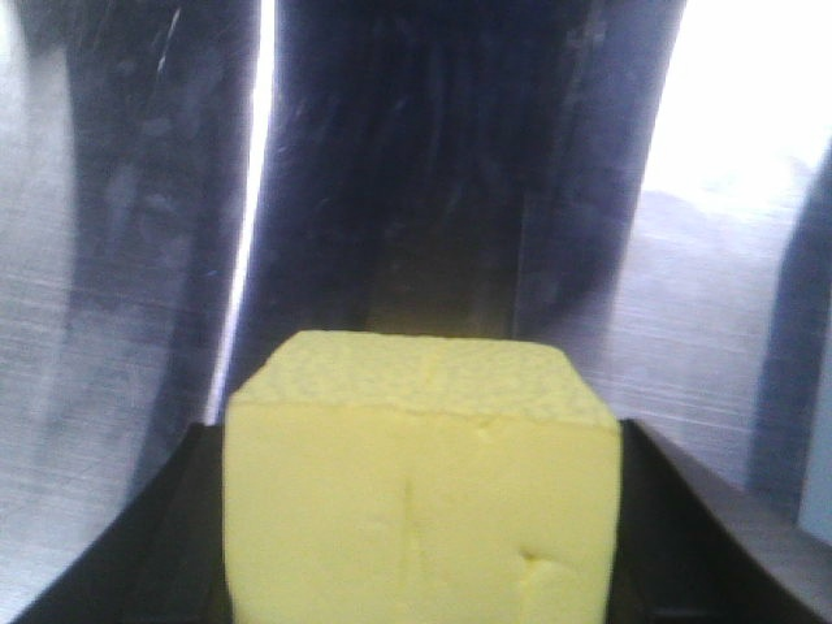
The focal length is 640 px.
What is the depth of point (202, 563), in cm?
8.1
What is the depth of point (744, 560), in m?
0.07
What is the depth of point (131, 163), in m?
0.19
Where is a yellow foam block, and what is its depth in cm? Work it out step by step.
Location: (417, 480)
Edges: (225, 477), (619, 477)
Size in the image = 619 − 225 = 394 px
Physical size ≈ 5.1 cm
Distance from the camera = focal length × physical size ÷ size in the image = 640 × 5.1 ÷ 394 = 8.3 cm
